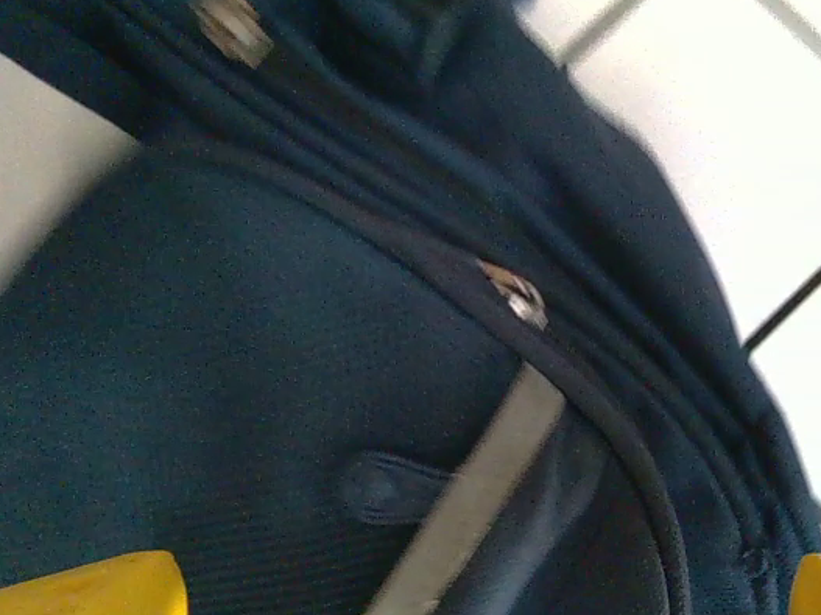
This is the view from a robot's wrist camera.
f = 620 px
If the wrist camera rolled 180 degrees about its lens axis, on which side of the black zipper track near (451, 270) would the dull grey strip near (589, 38) appear, right or left?
Left
Nudging the dull grey strip near (589, 38) so it sits further from the image's vertical centre line means moving it which way, right or left?
Right
When a scanner sweeps this picture from top to bottom, does it reach the dull grey strip near (589, 38) earlier than the black zipper track near (451, 270)?
Yes
Sorting objects by depth in ascending order, with depth measured from the camera, which comes first, the dull grey strip near (589, 38) or the black zipper track near (451, 270)?
The black zipper track
